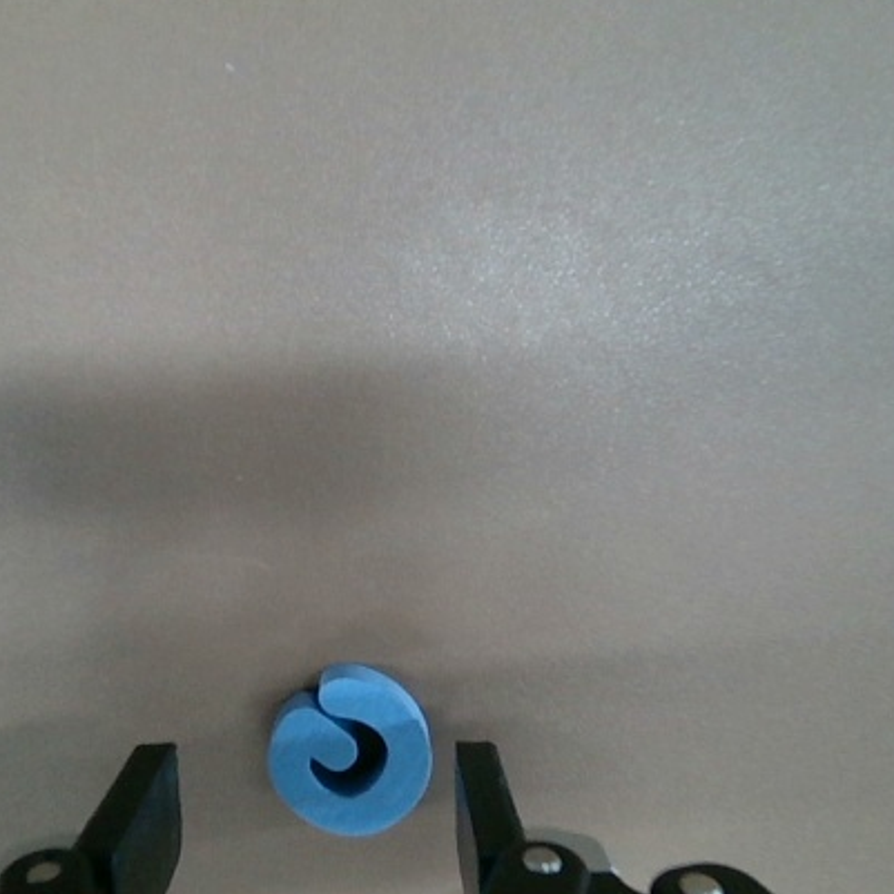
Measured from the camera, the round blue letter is 168mm away.
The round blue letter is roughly 32mm across.
